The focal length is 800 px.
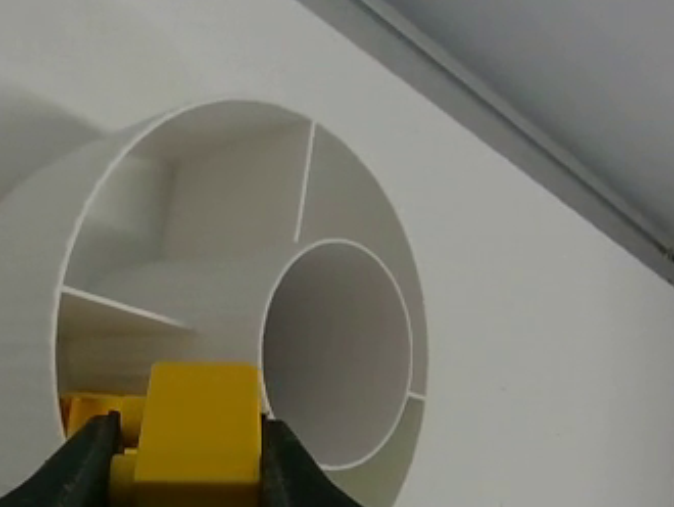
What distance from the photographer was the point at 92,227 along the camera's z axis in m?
0.276

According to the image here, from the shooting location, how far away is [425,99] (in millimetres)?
467

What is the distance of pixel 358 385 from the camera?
24.5cm

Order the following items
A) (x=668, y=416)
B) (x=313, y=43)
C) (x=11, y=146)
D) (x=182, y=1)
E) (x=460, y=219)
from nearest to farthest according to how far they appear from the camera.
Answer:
(x=11, y=146) < (x=182, y=1) < (x=313, y=43) < (x=460, y=219) < (x=668, y=416)

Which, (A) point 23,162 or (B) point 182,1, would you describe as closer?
(A) point 23,162

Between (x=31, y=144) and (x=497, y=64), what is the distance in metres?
0.339

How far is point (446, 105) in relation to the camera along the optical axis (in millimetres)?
500

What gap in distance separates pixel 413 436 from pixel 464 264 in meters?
0.217

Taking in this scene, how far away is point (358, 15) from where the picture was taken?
1.447ft

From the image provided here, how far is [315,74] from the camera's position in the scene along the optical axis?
1.306ft

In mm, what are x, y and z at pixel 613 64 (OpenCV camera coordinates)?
(166, -113, 528)

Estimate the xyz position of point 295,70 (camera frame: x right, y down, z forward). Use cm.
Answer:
(-2.1, -8.5, 38.7)

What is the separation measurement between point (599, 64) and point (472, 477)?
0.264m

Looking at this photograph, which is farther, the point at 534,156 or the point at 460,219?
the point at 534,156

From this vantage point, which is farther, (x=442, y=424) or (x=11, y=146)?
(x=442, y=424)

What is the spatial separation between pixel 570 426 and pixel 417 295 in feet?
1.073

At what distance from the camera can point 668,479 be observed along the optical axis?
690mm

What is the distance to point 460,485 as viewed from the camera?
0.461 metres

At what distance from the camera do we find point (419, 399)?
0.284 meters

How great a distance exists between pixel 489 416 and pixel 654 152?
0.260 meters

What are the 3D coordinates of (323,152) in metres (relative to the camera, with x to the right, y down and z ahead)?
(-0.005, -0.032, 0.266)

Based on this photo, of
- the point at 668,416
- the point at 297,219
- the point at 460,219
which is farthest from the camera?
the point at 668,416

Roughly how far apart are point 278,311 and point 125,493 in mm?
148
